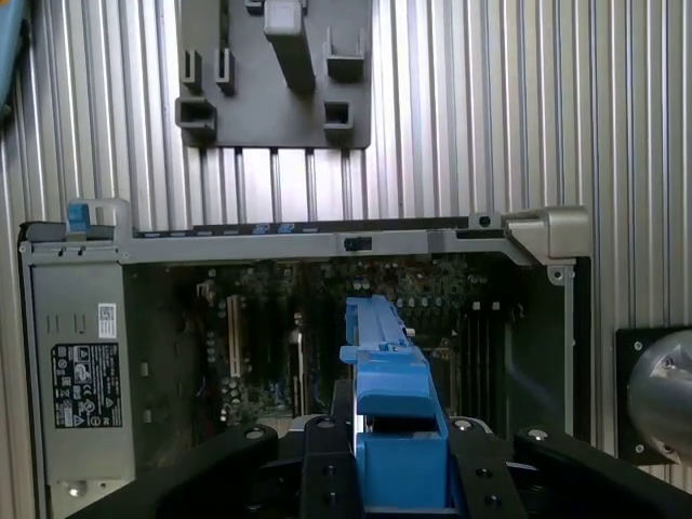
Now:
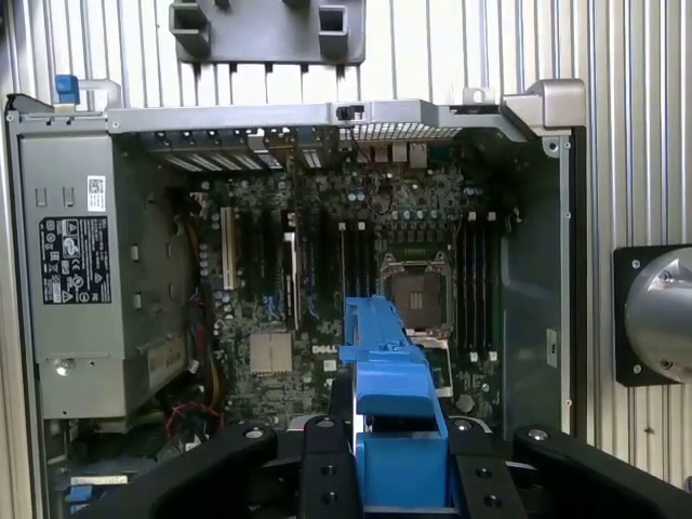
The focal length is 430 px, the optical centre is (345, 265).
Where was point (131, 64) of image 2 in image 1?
[137, 149]
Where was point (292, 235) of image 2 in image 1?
[299, 336]
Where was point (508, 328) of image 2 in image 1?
[511, 413]
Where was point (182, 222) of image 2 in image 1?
[189, 316]
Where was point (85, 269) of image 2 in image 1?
[97, 394]
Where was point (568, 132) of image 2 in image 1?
[572, 261]
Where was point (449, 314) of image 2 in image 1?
[453, 398]
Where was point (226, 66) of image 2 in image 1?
[232, 150]
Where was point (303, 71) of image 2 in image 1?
[308, 154]
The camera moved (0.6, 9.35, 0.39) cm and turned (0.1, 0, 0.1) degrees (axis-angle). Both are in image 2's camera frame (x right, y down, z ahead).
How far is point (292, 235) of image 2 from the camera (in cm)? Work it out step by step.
Match in image 1: (299, 336)
Lens distortion: small
Without the rotation = (299, 336) rotated by (-0.1, 0, -0.1) degrees = (299, 337)
Shift in y = 337 - 235 = 102 px
Pixels from centre = 337 - 265 = 72 px
Depth = (focal length * move down - pixels from centre * move ahead) / shift = (430 * 9.35 - 72 * 0.39) / 102 = (4020.5 - 28.08) / 102 = 3992.42 / 102 = 39.1 cm
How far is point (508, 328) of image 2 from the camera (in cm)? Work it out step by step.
Match in image 1: (511, 413)
Lens distortion: small
Without the rotation = (511, 413) rotated by (-0.1, 0, -0.1) degrees = (511, 414)
Shift in y = 414 - 328 = 86 px
Pixels from centre = 414 - 265 = 149 px
Depth = (focal length * move down - pixels from centre * move ahead) / shift = (430 * 9.35 - 149 * 0.39) / 86 = (4020.5 - 58.11) / 86 = 3962.39 / 86 = 46.1 cm
